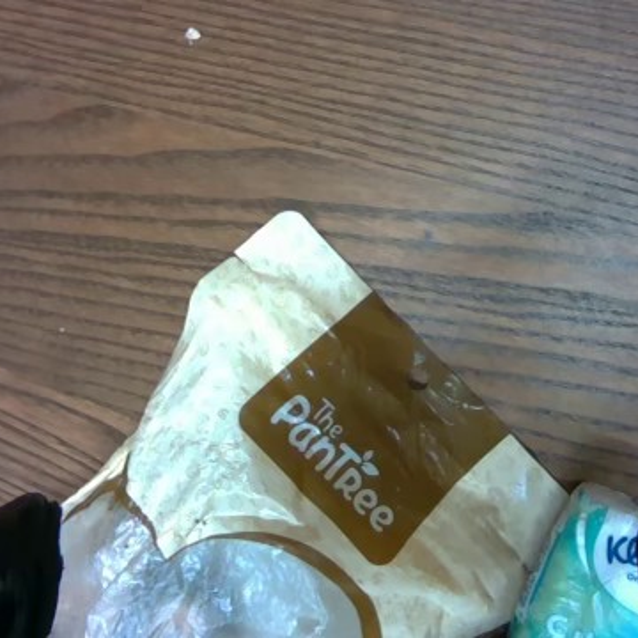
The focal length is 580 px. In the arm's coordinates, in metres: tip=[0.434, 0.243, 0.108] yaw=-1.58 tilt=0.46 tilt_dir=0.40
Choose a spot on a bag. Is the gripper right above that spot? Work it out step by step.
Bag: pixel (334, 443)
Where the gripper would land: (424, 413)
Gap right in the picture ≈ -0.028 m
Gap up in the picture ≈ -0.009 m
Picture right, in the arm's axes = (cos(yaw), sin(yaw)) = (cos(-1.58), sin(-1.58)) = (-0.009, -1.000)
Picture up, in the arm's axes = (-sin(yaw), cos(yaw)) = (1.000, -0.009)
Move = gap right × picture right + gap up × picture up = -0.028 × (-0.009, -1.000) + (-0.009) × (1.000, -0.009) = (-0.009, 0.028) m
Target = tip + move = (0.434, 0.243) + (-0.009, 0.028) = (0.425, 0.271) m
Length of the move = √((-0.009)² + 0.028²) = 0.029 m
Lined up (within 0.02 m)? 0.029 ≥ 0.02, so no
